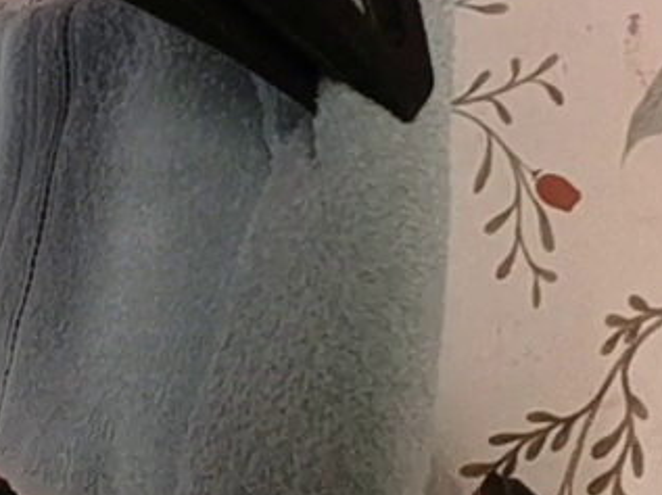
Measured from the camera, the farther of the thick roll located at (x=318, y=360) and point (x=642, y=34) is point (x=642, y=34).
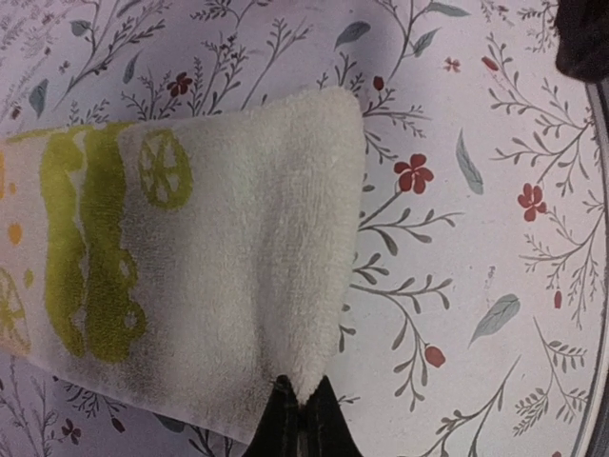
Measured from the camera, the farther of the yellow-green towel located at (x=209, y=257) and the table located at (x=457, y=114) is the table.
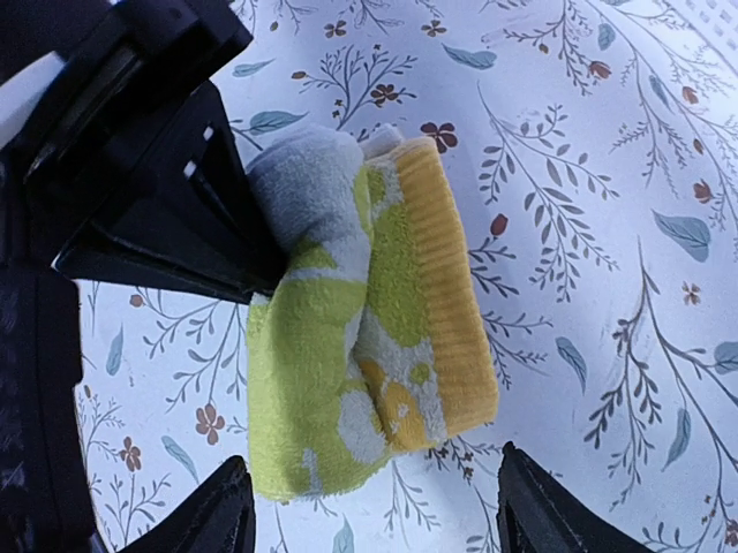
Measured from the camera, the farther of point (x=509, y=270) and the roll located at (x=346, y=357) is point (x=509, y=270).
